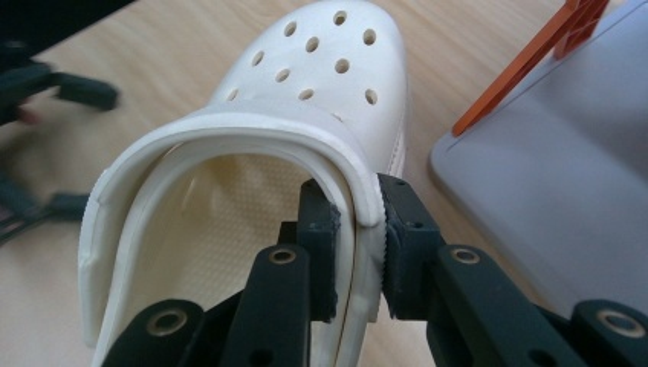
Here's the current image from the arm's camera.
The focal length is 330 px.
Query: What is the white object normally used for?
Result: It is a shoe, worn on the foot to protect it while walking.
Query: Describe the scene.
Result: A dark gripper is holding the side of a white clog with round holes in its top, above a light wood-look surface. To the right is a smooth grey object with an orange piece at its edge. Blurry dark mechanical parts are visible on the left.
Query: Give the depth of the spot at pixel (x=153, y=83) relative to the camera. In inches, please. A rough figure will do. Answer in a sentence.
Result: The spot at pixel (x=153, y=83) appears at a camera distance of 11 inches.
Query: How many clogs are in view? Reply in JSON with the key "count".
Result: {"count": 1}
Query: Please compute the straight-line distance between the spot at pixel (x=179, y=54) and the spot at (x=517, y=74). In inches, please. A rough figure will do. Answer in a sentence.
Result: The vector from the spot at pixel (x=179, y=54) to the spot at (x=517, y=74) has a length of 11 inches.
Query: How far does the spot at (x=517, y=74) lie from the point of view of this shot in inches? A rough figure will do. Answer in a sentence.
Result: In camera coordinates, the spot at (x=517, y=74) has a depth of 8 inches.
